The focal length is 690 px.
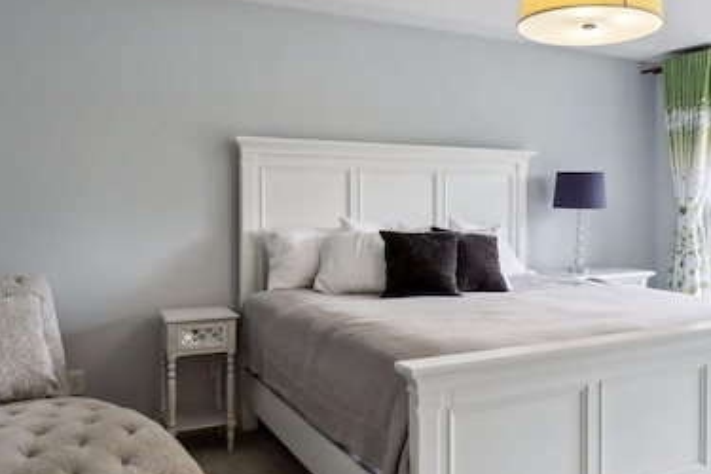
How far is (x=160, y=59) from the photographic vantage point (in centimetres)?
365

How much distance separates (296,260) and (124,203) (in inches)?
35.3

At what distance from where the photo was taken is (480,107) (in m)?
4.45

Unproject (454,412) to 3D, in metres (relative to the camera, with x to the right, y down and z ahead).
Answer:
(0.28, 0.50, 1.97)

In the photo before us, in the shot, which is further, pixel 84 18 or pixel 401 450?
pixel 84 18

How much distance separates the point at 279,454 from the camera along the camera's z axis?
11.2 feet

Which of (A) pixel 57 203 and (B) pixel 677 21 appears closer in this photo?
(A) pixel 57 203

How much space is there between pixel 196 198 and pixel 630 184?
3.21 m

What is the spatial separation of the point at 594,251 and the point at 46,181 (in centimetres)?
355

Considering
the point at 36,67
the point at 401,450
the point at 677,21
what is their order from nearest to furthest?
the point at 401,450 < the point at 36,67 < the point at 677,21

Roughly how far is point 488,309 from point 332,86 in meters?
1.77

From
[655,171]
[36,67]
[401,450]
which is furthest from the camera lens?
[655,171]

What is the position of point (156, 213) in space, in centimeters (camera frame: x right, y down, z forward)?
(-100, -13, 368)

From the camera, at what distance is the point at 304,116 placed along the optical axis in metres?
3.96

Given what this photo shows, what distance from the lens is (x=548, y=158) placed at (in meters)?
4.72

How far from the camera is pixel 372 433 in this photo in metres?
2.16

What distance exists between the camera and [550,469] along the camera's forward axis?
2.13m

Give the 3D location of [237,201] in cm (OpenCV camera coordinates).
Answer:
(-62, -19, 383)

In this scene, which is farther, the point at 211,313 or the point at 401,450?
the point at 211,313

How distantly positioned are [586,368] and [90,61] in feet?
9.07

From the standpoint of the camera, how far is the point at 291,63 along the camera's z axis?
3.92 metres

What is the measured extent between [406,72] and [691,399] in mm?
2579

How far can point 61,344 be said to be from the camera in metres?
3.21
